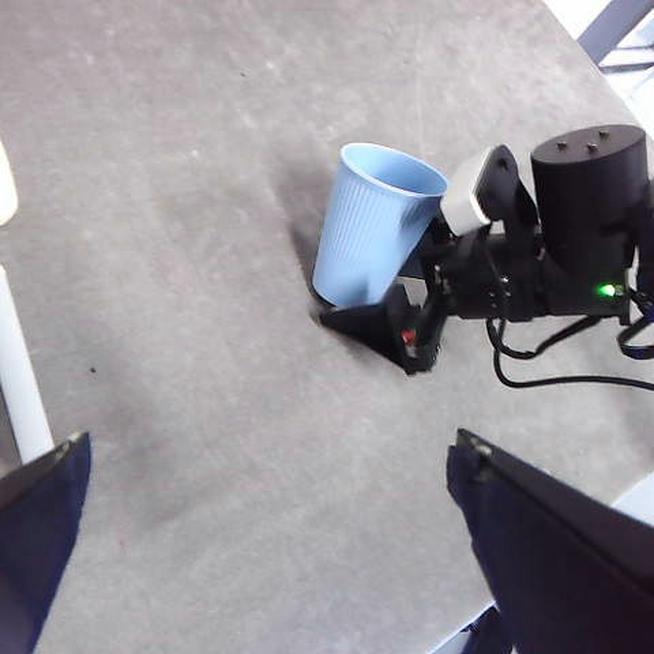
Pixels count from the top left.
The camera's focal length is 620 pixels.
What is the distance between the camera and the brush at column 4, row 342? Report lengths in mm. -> 370mm.
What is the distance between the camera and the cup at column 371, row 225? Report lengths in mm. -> 430mm.
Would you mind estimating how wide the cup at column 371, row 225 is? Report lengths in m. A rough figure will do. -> 0.07m.
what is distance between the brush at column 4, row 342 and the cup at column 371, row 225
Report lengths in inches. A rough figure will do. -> 10in.
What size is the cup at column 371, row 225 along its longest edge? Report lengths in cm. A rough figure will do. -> 12cm.
